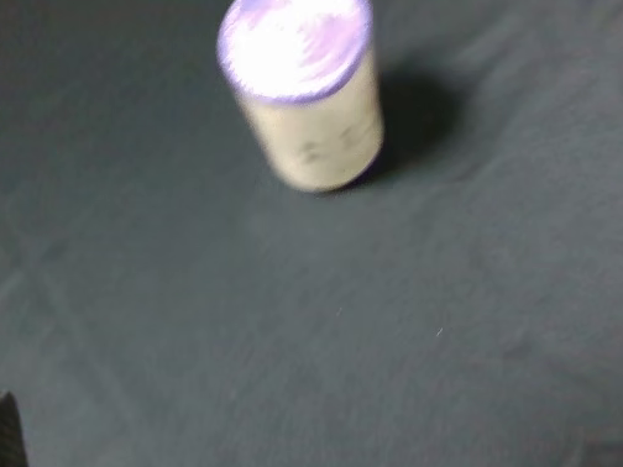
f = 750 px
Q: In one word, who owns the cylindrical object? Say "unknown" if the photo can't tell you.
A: Unknown
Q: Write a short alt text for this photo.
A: Purple-topped cylinder on dark cloth
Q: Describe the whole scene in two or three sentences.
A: A pale cylindrical container with a shiny purple top stands on a dark grey surface that looks like cloth. It casts a shadow to its right, and the rest of the surface is mostly bare. The image is somewhat blurry, with small dark shapes just visible at the lower corners.
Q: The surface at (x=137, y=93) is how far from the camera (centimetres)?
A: 46.5 centimetres.
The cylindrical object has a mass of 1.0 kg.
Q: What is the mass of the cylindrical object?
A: The cylindrical object has a mass of 1.0 kg.
